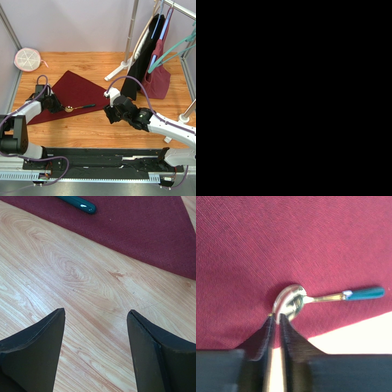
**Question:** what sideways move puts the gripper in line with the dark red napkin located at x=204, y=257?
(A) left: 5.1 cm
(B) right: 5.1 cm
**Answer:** (A) left: 5.1 cm

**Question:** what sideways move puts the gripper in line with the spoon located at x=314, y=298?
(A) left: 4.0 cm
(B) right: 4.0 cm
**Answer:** (B) right: 4.0 cm

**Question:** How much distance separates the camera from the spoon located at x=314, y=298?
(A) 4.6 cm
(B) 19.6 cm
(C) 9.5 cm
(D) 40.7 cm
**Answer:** (B) 19.6 cm

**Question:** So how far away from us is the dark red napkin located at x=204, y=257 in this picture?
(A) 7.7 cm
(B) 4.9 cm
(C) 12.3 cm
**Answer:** (C) 12.3 cm

